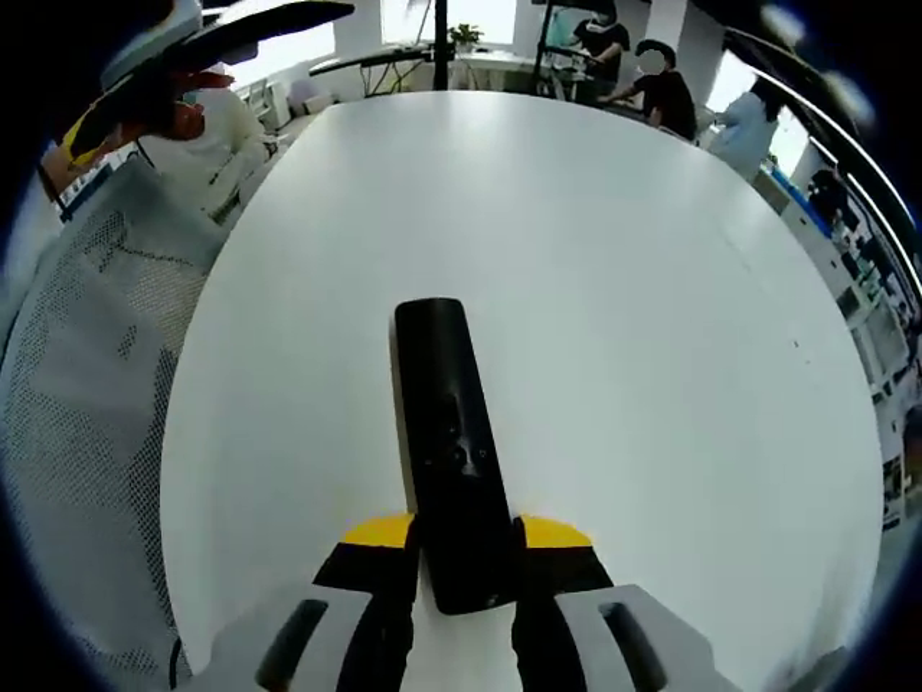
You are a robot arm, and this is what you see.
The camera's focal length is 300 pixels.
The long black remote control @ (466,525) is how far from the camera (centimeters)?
approximately 10.5 centimeters
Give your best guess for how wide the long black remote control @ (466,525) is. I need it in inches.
approximately 1.4 inches
